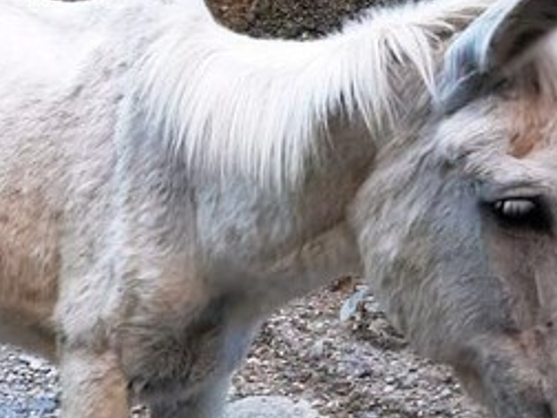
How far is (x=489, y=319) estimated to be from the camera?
198 centimetres

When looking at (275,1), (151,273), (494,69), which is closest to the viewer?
(494,69)

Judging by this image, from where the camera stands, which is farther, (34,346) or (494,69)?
(34,346)

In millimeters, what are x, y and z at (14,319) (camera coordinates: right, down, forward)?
(-696, 290, 2713)

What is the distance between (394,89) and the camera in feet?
6.95

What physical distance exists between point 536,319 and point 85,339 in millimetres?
1058

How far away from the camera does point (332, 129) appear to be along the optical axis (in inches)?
86.1

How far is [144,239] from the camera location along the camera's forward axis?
2.39m

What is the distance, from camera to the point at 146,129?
248 cm

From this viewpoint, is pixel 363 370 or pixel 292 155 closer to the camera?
pixel 292 155

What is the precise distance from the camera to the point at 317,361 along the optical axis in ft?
17.4

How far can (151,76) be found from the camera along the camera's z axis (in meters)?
2.52

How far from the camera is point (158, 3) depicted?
9.00 feet

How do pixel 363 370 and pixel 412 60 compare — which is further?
pixel 363 370

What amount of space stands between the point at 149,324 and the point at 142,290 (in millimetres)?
78

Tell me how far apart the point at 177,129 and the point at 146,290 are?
0.37 m

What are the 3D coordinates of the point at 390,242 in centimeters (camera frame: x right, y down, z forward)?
(21, 7, 209)

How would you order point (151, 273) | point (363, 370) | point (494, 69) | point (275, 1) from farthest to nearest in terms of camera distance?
point (275, 1) → point (363, 370) → point (151, 273) → point (494, 69)

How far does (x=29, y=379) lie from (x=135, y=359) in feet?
9.13

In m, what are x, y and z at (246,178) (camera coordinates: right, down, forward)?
(-0.07, -0.06, 2.26)

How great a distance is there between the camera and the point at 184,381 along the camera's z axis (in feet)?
8.20

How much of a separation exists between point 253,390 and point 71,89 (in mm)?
2618

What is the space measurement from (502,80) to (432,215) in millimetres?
271
